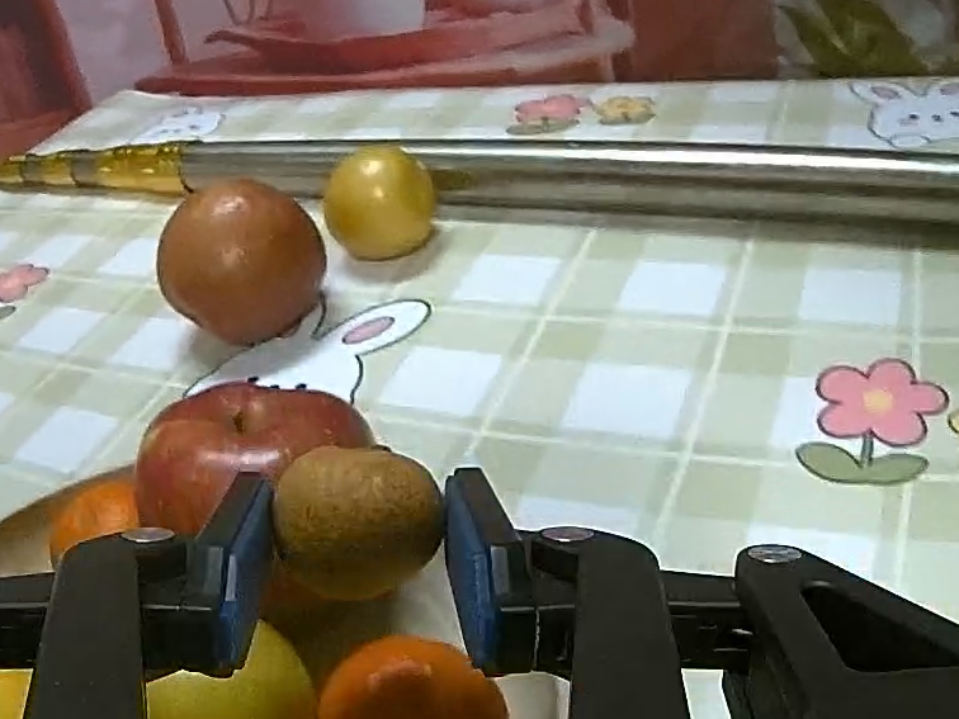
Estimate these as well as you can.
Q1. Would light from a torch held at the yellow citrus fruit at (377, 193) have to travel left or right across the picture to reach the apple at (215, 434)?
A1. left

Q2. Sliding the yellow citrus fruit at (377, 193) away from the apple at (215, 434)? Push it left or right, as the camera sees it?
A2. right

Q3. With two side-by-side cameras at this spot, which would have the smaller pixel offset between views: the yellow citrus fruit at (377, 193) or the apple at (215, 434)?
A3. the yellow citrus fruit

